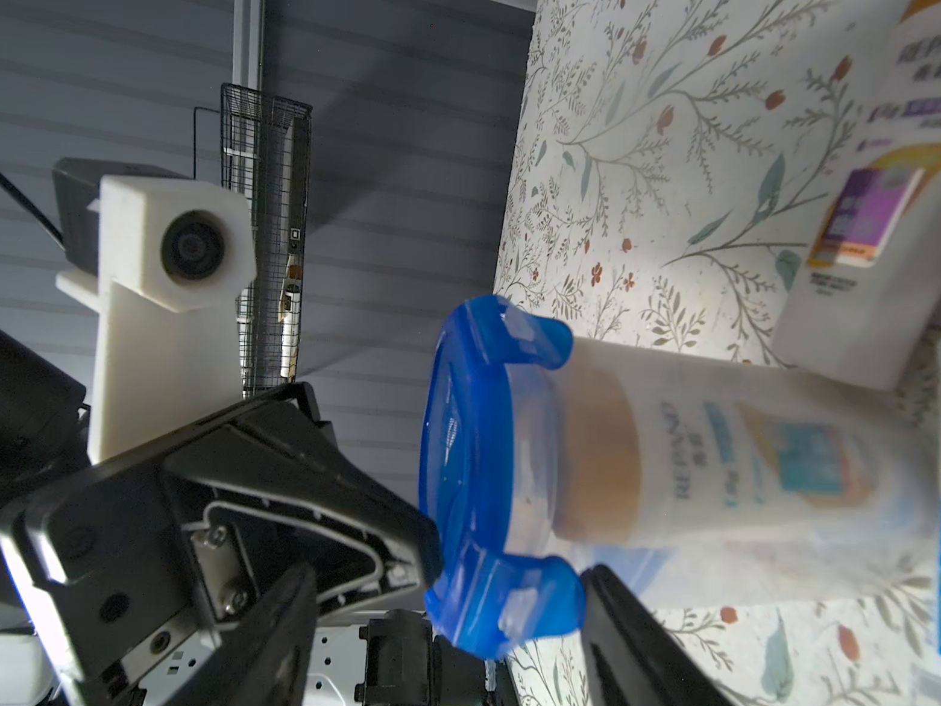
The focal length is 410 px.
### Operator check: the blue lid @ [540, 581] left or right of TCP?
right

